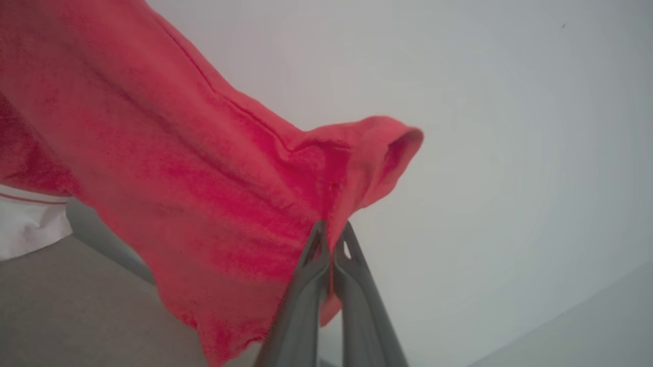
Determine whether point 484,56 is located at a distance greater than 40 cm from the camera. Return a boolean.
False
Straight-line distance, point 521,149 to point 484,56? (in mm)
90 mm or so.
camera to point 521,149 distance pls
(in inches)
The depth is 8.7 in.
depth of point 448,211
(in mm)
Roughly 262 mm.
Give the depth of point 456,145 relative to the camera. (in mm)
It's 230 mm away.
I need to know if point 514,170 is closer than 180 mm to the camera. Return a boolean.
False
